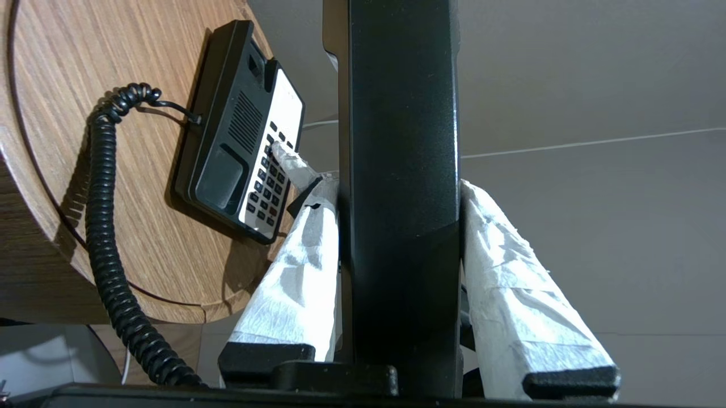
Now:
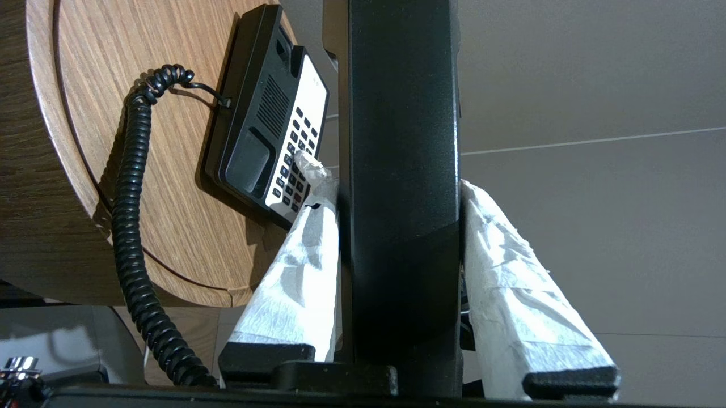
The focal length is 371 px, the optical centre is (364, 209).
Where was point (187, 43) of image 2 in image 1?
[155, 58]
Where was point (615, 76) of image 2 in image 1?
[588, 84]
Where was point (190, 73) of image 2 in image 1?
[157, 92]
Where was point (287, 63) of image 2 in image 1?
[260, 77]
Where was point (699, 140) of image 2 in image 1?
[670, 145]
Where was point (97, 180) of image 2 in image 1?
[58, 201]
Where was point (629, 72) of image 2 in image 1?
[601, 80]
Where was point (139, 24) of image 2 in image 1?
[102, 42]
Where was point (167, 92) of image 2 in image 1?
[133, 110]
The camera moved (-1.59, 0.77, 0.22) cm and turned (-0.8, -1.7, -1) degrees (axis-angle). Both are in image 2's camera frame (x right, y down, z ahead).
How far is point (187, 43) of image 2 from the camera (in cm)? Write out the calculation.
Same point in image 1: (155, 58)
Lens distortion: small
With the camera's turn undone = (155, 58) rotated by (0.8, 1.7, 1) degrees = (171, 51)
Shift in x = 171 - 187 = -16 px
Pixels from centre = 171 - 364 = -193 px
Depth = (focal length · move right - pixels from centre · move ahead) / shift = (371 · (-1.59) - (-193) · 0.22) / (-16) = (-589.89 - (-42.46)) / (-16) = -547.43 / (-16) = 34.2 cm
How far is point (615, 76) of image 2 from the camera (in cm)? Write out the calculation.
Same point in image 1: (588, 84)
Lens distortion: small
With the camera's turn undone = (588, 84) rotated by (0.8, 1.7, 1) degrees = (607, 80)
Shift in x = 607 - 615 = -8 px, too small to triangulate
Depth by eye ≈ 78.2 cm
